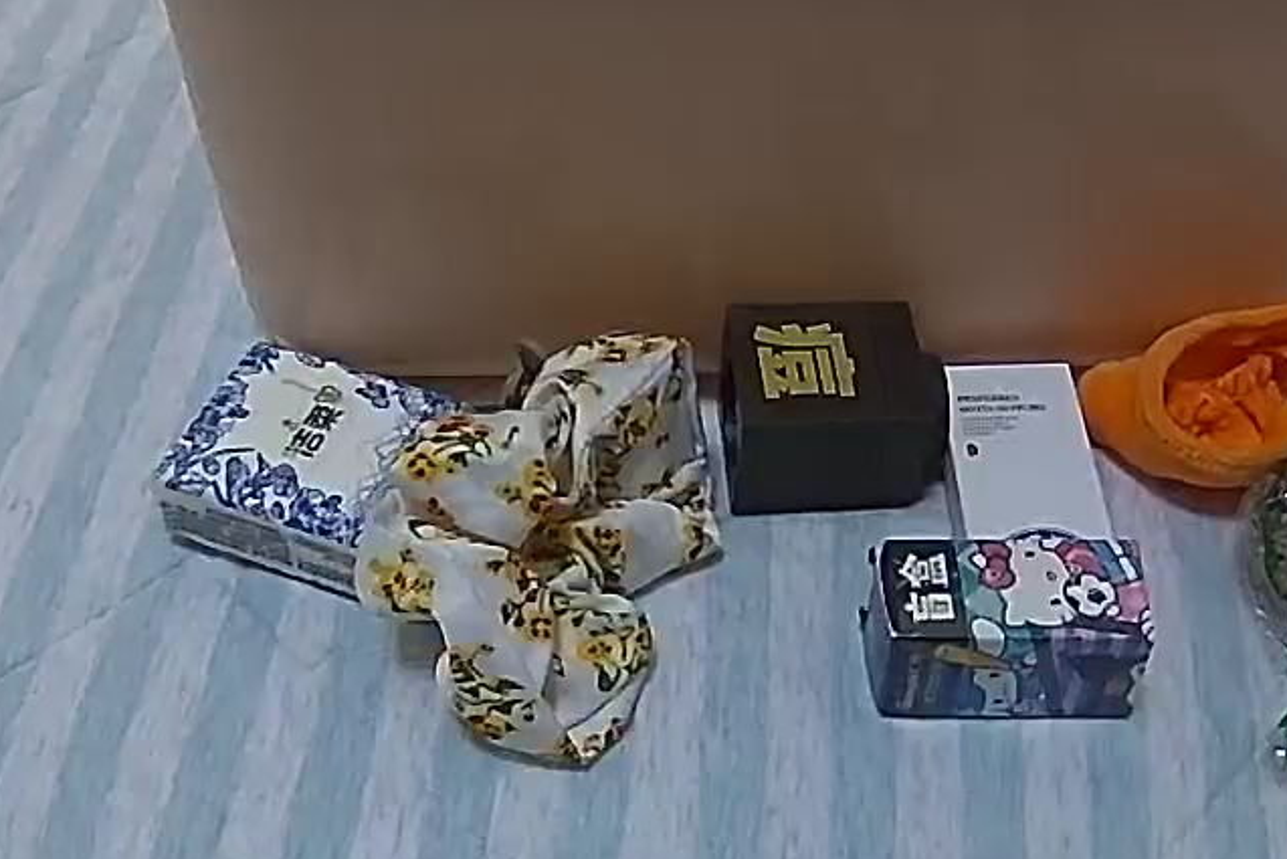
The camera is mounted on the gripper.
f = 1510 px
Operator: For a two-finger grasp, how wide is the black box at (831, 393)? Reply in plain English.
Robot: Looks like 4.5 cm.
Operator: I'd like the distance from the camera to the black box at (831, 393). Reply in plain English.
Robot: 29.6 cm.
